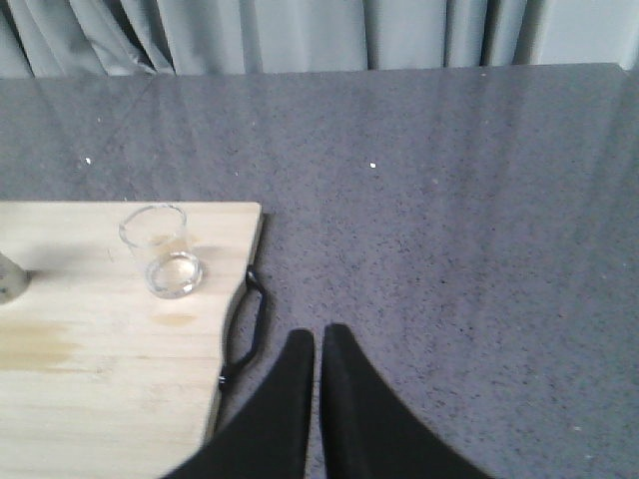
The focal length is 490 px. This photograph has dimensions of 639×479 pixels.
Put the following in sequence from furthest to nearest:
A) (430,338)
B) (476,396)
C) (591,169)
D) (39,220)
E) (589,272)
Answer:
1. (591,169)
2. (39,220)
3. (589,272)
4. (430,338)
5. (476,396)

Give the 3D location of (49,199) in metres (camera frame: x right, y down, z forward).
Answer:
(-0.292, -0.032, 0.525)

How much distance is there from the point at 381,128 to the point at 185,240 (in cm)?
31.3

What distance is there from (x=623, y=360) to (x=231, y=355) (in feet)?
0.91

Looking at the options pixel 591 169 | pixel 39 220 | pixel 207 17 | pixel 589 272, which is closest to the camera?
pixel 589 272

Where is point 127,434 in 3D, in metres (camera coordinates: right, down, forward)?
(-0.120, 0.126, 0.302)

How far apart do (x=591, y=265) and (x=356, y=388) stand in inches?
15.38

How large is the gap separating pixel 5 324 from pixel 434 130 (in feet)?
1.56

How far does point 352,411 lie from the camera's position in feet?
0.27

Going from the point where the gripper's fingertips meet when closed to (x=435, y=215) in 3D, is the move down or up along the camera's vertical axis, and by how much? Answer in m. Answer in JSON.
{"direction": "up", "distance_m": 0.045}

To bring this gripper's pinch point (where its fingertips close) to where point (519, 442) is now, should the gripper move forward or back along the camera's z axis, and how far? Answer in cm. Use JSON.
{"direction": "forward", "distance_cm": 18.6}

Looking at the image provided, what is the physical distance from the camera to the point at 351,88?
685mm

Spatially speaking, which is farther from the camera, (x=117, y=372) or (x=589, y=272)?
(x=589, y=272)

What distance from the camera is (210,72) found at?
0.75m

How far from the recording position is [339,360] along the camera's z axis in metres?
0.10

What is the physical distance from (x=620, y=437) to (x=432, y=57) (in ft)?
1.82

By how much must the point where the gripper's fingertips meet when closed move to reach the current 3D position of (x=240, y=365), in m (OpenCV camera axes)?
(-0.059, 0.065, 0.228)

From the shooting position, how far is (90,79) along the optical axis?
749mm

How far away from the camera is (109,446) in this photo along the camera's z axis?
0.975 ft

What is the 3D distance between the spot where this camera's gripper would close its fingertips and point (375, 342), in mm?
256

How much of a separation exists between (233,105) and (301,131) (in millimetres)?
121

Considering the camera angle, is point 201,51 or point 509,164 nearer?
point 509,164

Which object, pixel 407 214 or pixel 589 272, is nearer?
pixel 589 272

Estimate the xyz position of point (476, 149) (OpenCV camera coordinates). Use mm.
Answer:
(173, -90, 555)

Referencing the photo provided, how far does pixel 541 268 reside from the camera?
41.2cm

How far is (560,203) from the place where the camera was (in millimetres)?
475

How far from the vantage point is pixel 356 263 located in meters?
0.43
